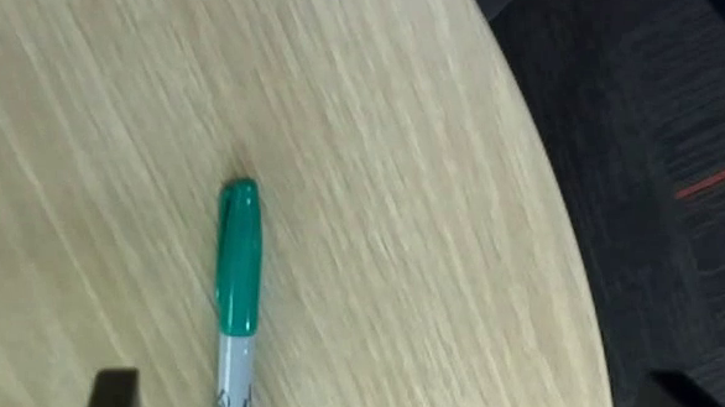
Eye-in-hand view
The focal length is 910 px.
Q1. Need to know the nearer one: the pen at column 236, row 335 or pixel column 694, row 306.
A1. Closer: the pen at column 236, row 335

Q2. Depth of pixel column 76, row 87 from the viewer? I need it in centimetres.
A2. 28.0cm or so.

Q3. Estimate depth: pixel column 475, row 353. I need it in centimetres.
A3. 32.8cm or so.

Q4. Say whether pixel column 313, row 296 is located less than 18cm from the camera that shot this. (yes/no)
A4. no

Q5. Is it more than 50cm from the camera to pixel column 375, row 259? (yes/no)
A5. no

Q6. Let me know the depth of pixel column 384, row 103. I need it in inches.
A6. Pixel column 384, row 103 sits about 11.9in away.

